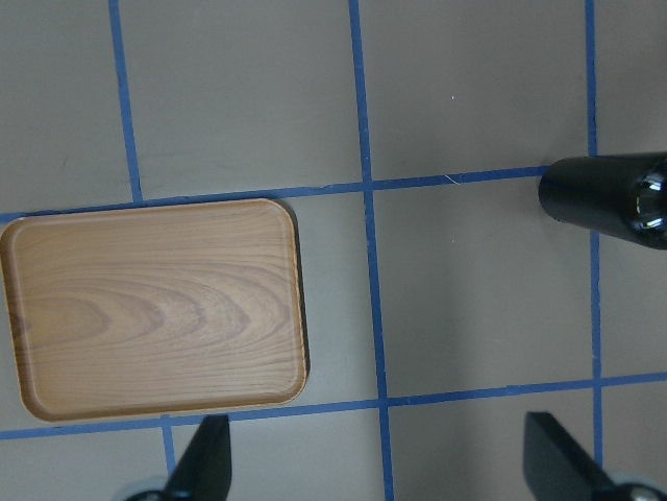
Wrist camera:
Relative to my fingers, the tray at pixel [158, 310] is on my left.
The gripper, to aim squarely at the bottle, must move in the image up.
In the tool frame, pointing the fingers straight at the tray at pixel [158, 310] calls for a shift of 20.7 cm to the left and 4.6 cm down.
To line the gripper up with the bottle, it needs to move 19.8 cm to the right.
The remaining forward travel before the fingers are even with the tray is 35.7 cm.
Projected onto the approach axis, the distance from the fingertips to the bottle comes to 22.3 cm.
